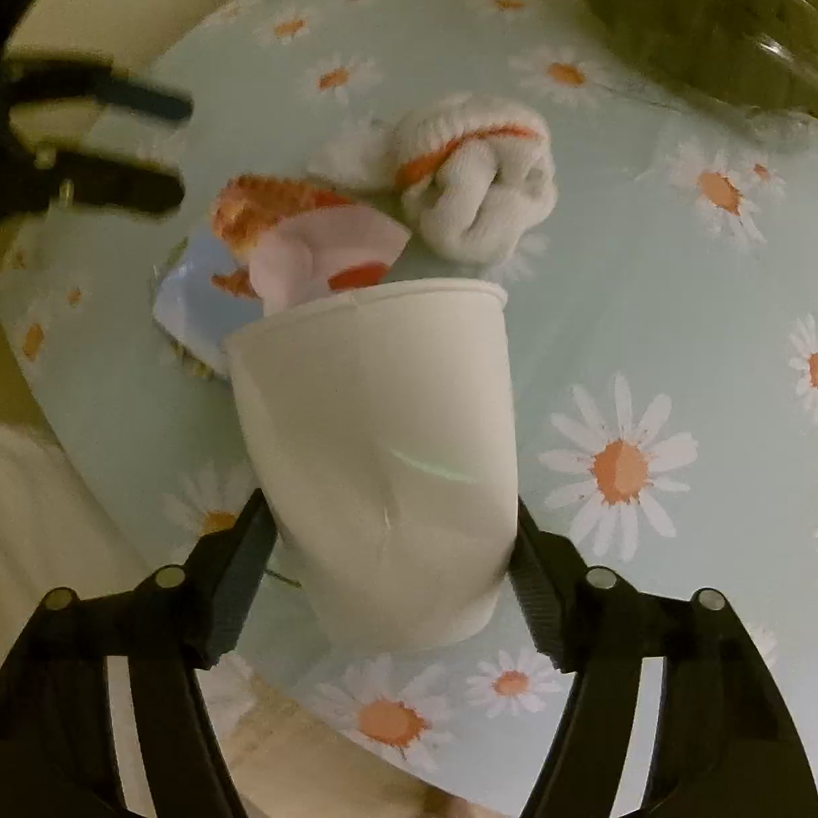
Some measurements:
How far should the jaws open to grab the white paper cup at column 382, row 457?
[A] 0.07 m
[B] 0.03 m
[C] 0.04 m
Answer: [A]
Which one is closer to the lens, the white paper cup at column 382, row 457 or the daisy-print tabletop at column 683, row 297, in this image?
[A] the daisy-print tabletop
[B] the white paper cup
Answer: [B]
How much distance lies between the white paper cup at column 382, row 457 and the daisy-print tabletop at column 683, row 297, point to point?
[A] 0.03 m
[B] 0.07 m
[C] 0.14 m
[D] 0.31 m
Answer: [C]
